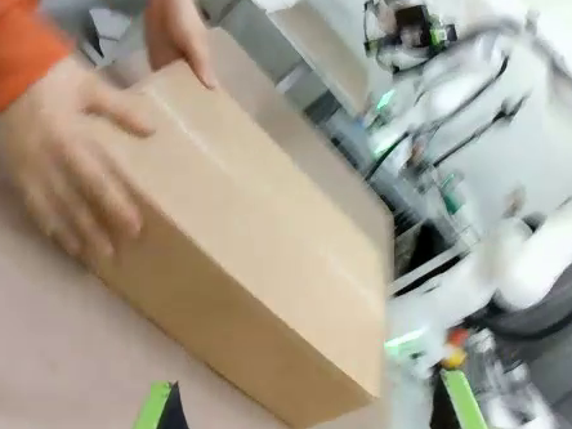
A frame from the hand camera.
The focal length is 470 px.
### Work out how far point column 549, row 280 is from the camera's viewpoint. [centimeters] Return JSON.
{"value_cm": 80.2}

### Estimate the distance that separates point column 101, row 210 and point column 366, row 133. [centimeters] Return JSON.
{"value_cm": 180.8}

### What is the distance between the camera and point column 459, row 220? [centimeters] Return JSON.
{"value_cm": 219.8}

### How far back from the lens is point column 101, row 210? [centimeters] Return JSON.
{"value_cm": 32.8}

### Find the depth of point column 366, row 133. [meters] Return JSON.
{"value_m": 2.031}

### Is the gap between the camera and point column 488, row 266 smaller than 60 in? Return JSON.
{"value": true}

